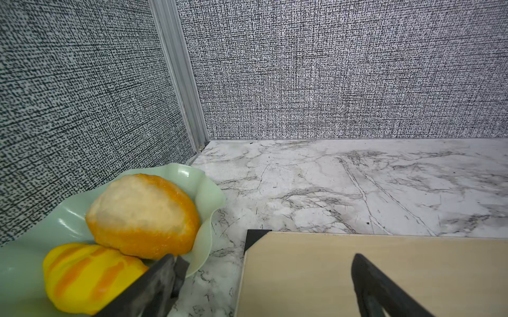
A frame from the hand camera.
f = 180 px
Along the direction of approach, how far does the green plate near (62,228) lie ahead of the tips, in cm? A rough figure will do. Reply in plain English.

For the fingertips to be even with the green plate near (62,228), the arm must advance 10 centimeters.

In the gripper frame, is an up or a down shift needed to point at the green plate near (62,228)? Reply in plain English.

In gripper coordinates, pointing straight at the green plate near (62,228) requires the gripper to move down.

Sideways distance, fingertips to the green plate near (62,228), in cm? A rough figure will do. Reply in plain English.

For the fingers to line up with the green plate near (62,228), the hand should shift 25 centimeters to the left.

